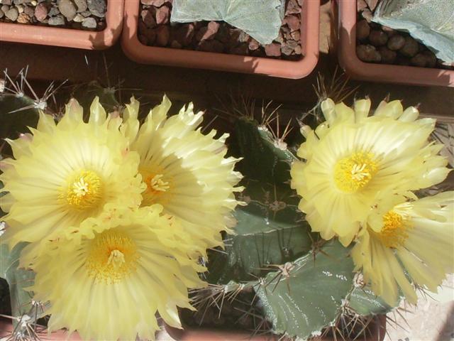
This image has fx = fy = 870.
What distance is the spot at pixel (16, 186) from the camera at?

Maybe 40.8 centimeters.

How far is the flower center near (111, 256) to the yellow cactus flower near (362, 163)?

~14.3 centimeters

I want to know how far the spot at pixel (16, 186) is from the spot at pixel (176, 143).

Close to 8.0 centimeters.

What depth would a depth sensor at the camera report for the flower center near (111, 256)?

Roughly 41.6 centimeters from the viewpoint.

If I drew a straight line from the spot at pixel (35, 134) to the spot at pixel (391, 34), how long would it be?

About 26.7 centimeters apart.

If you measured from the camera, how much farther would the spot at pixel (391, 34) be than the yellow cactus flower near (362, 163)?

My estimate is 10.7 centimeters.

Less than 63 centimeters from the camera: is that where the spot at pixel (176, 143) is?

Yes

What's the camera depth reading for the spot at pixel (35, 134)?

40.5 centimeters.

